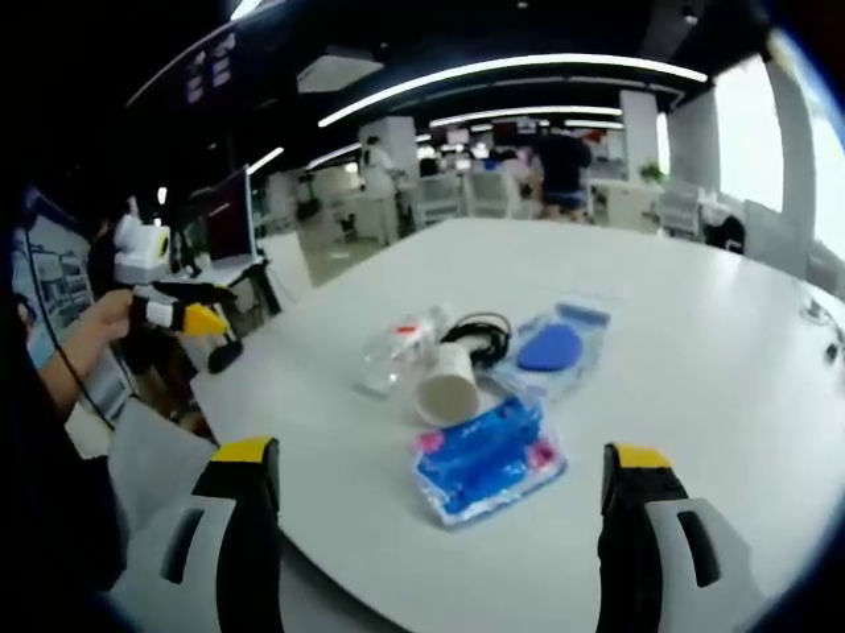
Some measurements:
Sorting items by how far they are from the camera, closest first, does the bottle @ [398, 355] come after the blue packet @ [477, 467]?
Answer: Yes.
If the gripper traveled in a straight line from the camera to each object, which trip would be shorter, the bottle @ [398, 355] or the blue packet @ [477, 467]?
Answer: The blue packet.
